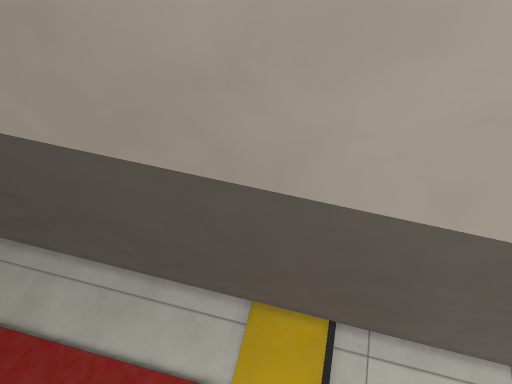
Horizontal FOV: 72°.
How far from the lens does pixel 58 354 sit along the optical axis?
4.475ft

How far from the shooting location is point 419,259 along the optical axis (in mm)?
898

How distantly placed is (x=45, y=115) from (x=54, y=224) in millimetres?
689

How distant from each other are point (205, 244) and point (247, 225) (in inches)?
9.31

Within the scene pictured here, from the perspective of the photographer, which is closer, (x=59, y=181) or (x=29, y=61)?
(x=29, y=61)

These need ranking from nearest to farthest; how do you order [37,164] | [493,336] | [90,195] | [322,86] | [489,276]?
[322,86], [489,276], [37,164], [90,195], [493,336]

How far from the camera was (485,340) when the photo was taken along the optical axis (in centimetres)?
123.5

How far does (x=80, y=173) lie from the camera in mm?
962

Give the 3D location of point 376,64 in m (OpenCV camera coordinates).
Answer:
(0.169, -0.178, 0.496)

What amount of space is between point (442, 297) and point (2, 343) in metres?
1.597

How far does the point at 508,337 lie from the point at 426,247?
2.076 feet

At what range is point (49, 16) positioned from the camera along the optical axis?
56.5 centimetres

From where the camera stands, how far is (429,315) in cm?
117.6

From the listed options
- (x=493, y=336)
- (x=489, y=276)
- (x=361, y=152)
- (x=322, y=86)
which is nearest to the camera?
(x=322, y=86)

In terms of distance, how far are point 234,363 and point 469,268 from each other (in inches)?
36.41

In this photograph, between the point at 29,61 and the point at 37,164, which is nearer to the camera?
the point at 29,61

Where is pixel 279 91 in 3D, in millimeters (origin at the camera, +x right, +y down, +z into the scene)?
(38, -163, 575)

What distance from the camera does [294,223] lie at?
903mm

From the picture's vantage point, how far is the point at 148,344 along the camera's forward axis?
55.57 inches

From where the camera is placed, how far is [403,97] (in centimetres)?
52.9

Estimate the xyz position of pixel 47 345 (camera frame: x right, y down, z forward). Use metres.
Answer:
(-0.811, 0.597, 1.381)

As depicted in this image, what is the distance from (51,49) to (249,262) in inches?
31.96
